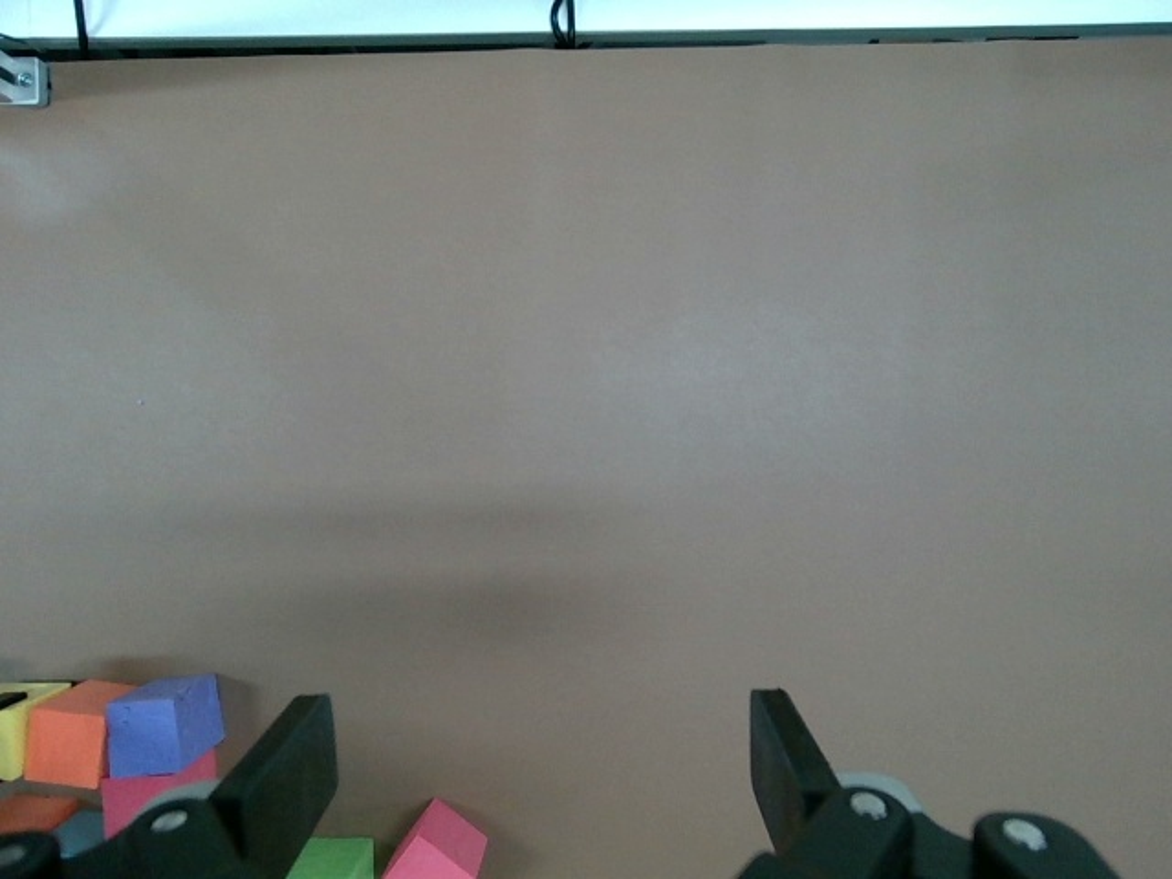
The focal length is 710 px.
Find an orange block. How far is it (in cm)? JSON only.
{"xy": [66, 724], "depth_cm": 56.0}
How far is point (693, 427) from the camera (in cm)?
60.4
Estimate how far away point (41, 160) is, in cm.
62.7
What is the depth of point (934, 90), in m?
0.591
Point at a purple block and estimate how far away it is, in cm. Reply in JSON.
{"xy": [165, 724], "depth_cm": 55.5}
